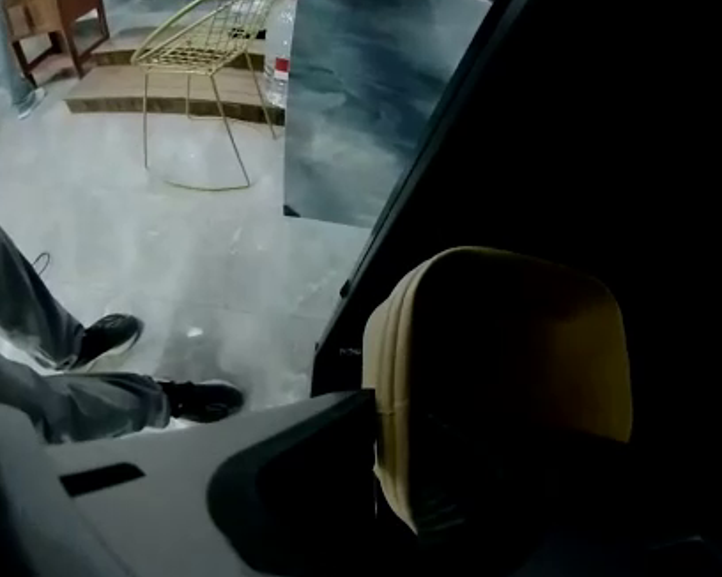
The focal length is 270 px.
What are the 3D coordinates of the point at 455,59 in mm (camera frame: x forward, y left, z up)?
(421, -187, 477)

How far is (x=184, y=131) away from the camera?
100.0 cm

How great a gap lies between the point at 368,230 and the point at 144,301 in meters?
0.814

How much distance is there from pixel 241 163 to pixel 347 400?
109.3 centimetres

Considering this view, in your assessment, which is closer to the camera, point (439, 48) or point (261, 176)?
point (439, 48)

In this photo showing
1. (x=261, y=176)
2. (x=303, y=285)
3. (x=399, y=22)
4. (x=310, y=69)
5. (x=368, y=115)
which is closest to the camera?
(x=399, y=22)

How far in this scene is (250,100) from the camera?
1.032 meters

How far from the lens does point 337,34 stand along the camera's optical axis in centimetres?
39.6

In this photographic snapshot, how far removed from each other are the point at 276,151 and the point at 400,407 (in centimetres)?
122.4

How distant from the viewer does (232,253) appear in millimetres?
865

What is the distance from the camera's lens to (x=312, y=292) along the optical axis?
881mm

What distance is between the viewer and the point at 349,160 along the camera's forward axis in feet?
2.320

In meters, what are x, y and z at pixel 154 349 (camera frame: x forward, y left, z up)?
(0.705, 0.614, -0.189)

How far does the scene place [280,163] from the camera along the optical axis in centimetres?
104.6

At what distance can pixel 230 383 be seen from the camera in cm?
72.5

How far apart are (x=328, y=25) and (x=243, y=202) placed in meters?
0.699

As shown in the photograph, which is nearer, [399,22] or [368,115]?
[399,22]
